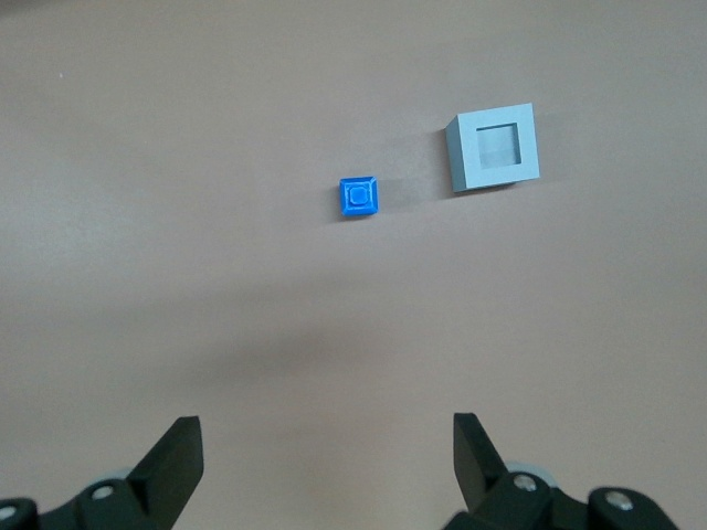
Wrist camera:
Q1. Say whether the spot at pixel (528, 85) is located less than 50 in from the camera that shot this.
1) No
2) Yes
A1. 2

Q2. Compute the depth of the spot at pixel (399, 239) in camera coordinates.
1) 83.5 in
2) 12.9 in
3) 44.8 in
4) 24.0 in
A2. 4

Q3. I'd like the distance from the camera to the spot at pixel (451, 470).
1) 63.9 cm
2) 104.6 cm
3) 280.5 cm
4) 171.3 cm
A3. 1

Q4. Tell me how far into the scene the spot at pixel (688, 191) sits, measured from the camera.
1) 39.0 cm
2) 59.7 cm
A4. 2

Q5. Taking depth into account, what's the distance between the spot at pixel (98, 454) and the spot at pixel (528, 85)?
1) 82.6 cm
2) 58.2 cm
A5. 1

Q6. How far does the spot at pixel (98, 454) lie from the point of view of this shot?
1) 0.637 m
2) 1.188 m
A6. 1

